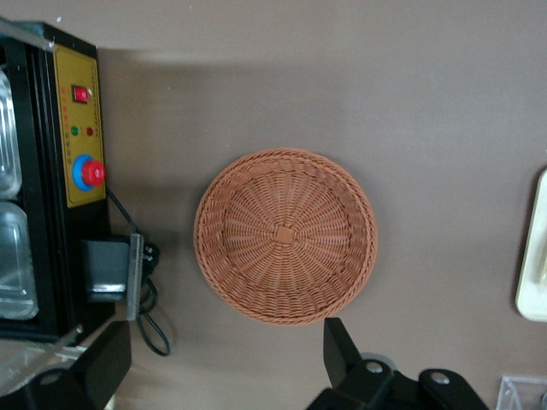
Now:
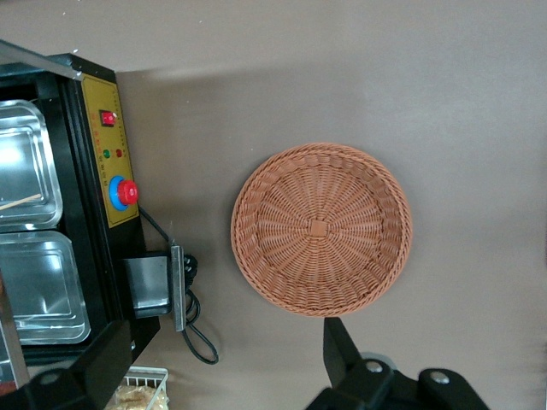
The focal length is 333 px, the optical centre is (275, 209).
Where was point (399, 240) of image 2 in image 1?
[363, 258]
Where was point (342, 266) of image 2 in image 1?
[304, 276]
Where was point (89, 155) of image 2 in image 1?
[53, 130]
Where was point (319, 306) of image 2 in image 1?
[275, 313]
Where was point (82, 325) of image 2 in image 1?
[30, 302]
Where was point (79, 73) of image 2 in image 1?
[51, 44]
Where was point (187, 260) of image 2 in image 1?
[149, 250]
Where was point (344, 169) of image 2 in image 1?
[318, 179]
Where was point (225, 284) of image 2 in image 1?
[185, 277]
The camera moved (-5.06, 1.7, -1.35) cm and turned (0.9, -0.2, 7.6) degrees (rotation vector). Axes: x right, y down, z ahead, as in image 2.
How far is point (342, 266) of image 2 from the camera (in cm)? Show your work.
Match in image 1: (304, 276)
Lens distortion: small
Corrected for the turn = (304, 276) rotated by (-0.9, 0.2, -7.6) degrees = (314, 277)
Parallax in x = 314 - 342 = -28 px
Pixels from centre = 314 - 275 = 39 px
Depth = (focal length * move right - pixels from centre * move ahead) / parallax = (333 * (-5.06) - 39 * (-1.35)) / (-28) = (-1684.98 - (-52.65)) / (-28) = -1632.33 / (-28) = 58.3 cm
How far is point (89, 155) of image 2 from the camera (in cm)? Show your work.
Match in image 1: (53, 130)
Lens distortion: small
Corrected for the turn = (53, 130) rotated by (-0.9, 0.2, -7.6) degrees = (47, 165)
Parallax in x = 47 - 89 = -42 px
Pixels from centre = 47 - 275 = -228 px
Depth = (focal length * move right - pixels from centre * move ahead) / parallax = (333 * (-5.06) - (-228) * (-1.35)) / (-42) = (-1684.98 - 307.8) / (-42) = -1992.78 / (-42) = 47.4 cm
